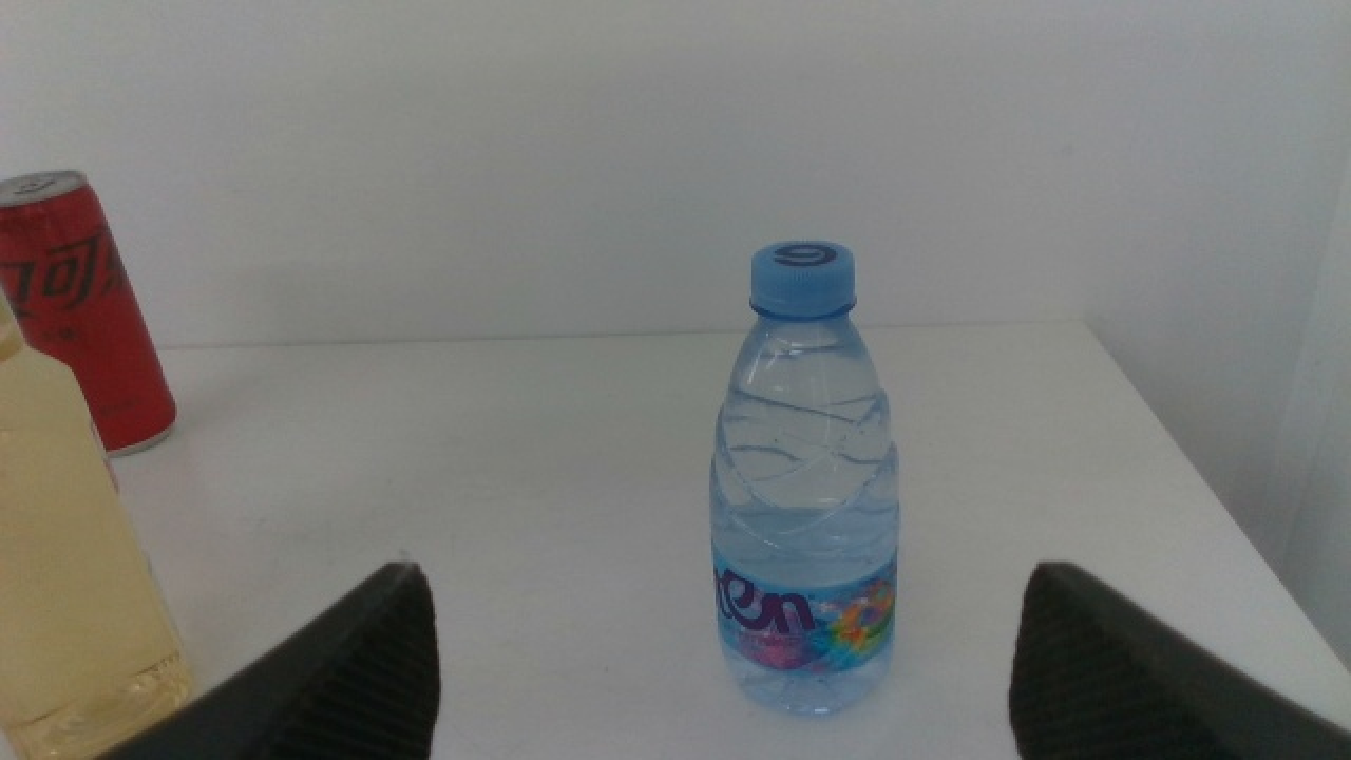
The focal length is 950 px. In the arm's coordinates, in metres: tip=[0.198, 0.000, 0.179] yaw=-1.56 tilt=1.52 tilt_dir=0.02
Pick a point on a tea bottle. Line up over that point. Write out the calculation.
Tea bottle: at (62, 560)
Where the gripper would land: below the image
Error right in the image ~ -0.215 m
Error up in the image ~ 0.166 m
Image right, in the arm's axes = (cos(yaw), sin(yaw)) = (cos(-1.56), sin(-1.56)) = (0.011, -1.000)
Image up, in the arm's axes = (-sin(yaw), cos(yaw)) = (1.000, 0.011)
Move = error right * image right + error up * image up = -0.215 * (0.011, -1.000) + 0.166 * (1.000, 0.011) = (0.164, 0.217) m
Goal = tip + move = (0.198, 0.000) + (0.164, 0.217) = (0.362, 0.217) m
Distance to move = sqrt(0.164**2 + 0.217**2) = 0.272 m
Lined up before the move (within 0.02 m)? 0.272 >= 0.02, so no
